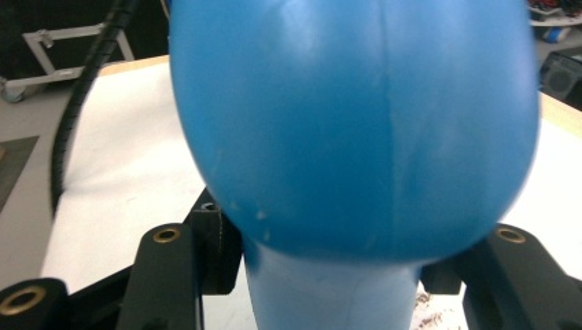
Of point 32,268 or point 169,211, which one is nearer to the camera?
point 169,211

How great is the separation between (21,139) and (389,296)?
189.9 centimetres

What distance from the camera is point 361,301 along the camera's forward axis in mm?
69

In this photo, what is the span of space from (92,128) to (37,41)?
66.17 inches

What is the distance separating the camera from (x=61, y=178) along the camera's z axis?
10.73 inches

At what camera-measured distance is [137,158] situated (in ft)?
0.998

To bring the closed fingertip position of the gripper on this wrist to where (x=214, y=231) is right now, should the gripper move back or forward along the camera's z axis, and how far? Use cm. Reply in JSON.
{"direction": "back", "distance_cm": 3.7}

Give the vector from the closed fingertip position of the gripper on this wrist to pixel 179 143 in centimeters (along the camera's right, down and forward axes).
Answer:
(-12.9, -2.9, 20.8)

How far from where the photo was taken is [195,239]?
0.071 m

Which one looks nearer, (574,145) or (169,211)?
(169,211)

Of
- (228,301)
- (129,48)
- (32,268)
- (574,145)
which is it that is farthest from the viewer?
(129,48)

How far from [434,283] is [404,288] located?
0.033 feet

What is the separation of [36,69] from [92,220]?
6.125 ft

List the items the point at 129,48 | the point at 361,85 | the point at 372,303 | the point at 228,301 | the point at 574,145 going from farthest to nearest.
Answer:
the point at 129,48 → the point at 574,145 → the point at 228,301 → the point at 372,303 → the point at 361,85

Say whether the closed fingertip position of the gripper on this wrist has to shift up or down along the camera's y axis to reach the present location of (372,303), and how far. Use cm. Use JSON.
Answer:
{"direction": "down", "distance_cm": 2.6}

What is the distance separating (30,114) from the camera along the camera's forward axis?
62.46 inches

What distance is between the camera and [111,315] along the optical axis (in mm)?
65

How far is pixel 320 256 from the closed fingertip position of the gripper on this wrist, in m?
0.060

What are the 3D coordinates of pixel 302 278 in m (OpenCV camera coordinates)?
(0.003, 0.025, 0.064)

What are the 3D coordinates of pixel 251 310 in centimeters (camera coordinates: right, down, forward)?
(-2.5, 9.4, 19.2)

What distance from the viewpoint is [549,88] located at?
131.5 centimetres

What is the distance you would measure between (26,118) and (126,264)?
6.141ft

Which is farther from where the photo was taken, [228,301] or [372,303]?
[228,301]

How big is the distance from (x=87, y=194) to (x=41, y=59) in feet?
5.908

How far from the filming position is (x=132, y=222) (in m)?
0.246

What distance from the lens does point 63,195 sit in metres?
0.270

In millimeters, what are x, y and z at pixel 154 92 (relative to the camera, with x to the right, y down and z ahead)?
(-185, -98, 404)
